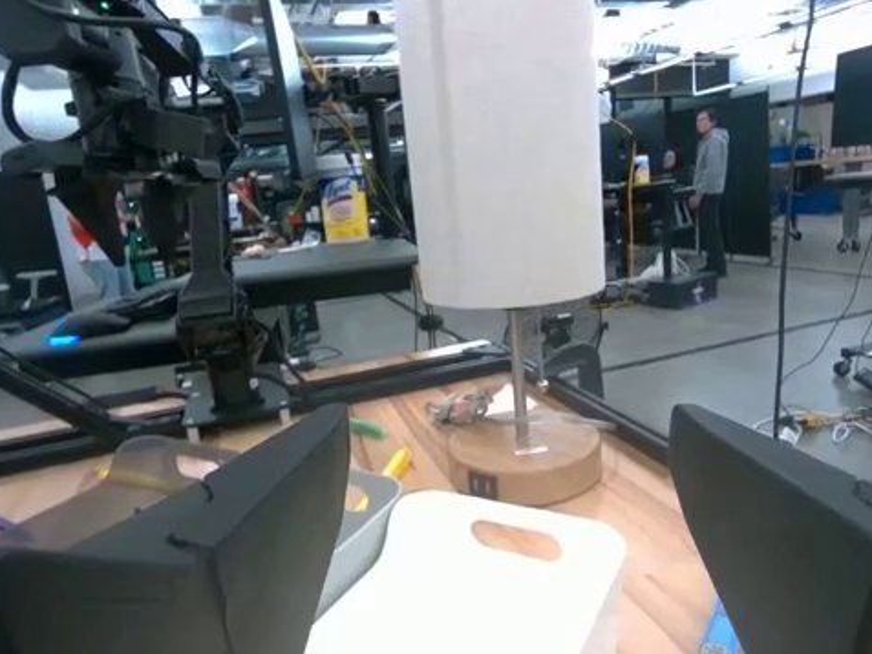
Input: How much more must the gripper move forward for its fingers to be level with the paper-towel roll @ (501, 106) (millimetres)? Use a full sentence.
Output: Projected onto the approach axis, the distance from the fingertips to the paper-towel roll @ (501, 106) comes to 328 millimetres.
